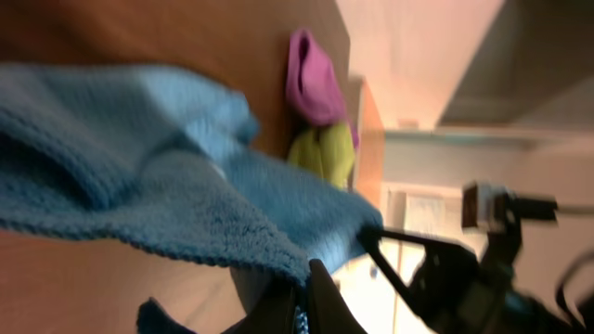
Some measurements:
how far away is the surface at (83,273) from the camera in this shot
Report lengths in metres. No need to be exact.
Approximately 0.19 metres.

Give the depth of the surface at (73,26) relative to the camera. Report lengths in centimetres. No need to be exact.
I'd say 17 centimetres.

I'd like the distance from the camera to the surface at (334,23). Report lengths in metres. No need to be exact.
About 0.71 metres.

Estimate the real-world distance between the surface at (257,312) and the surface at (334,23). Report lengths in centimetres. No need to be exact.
roughly 76 centimetres

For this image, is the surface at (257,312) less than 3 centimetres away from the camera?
Nope.

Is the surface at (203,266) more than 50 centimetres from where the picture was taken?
Nope.

